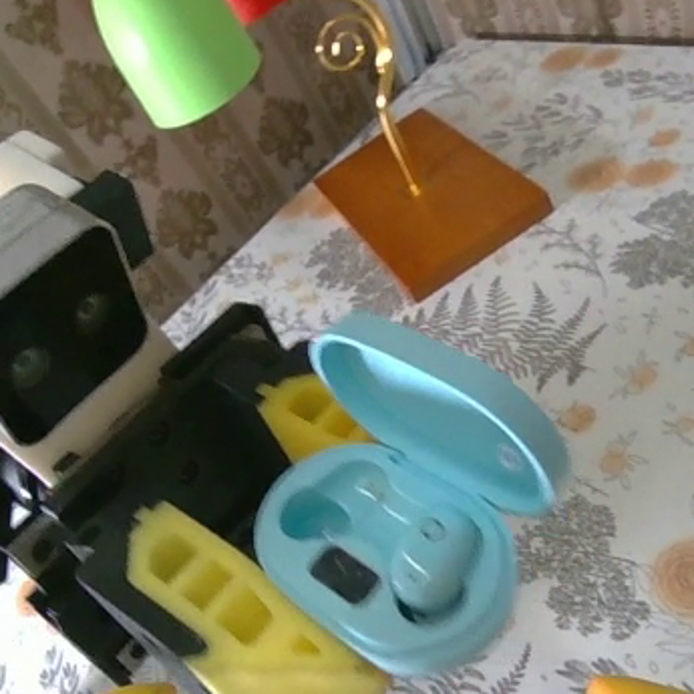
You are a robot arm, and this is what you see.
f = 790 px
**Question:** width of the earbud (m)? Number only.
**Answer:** 0.014

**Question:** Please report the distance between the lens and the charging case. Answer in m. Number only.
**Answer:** 0.167

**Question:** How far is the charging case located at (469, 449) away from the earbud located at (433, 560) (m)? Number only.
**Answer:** 0.028

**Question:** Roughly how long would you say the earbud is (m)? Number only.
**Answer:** 0.022

